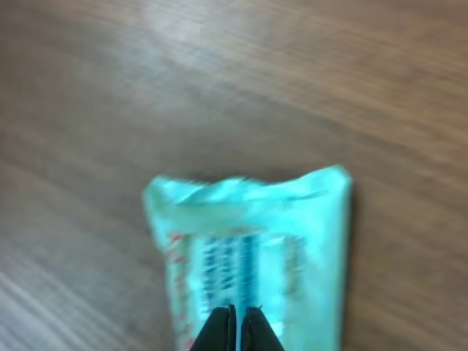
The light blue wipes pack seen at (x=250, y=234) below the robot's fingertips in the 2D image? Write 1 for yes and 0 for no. 0.
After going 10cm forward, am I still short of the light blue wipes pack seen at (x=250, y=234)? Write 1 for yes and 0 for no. 0
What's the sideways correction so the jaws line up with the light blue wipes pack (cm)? 0.5cm right.
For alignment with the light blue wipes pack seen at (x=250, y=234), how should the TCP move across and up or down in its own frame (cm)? 0.5cm right, 2.1cm down.
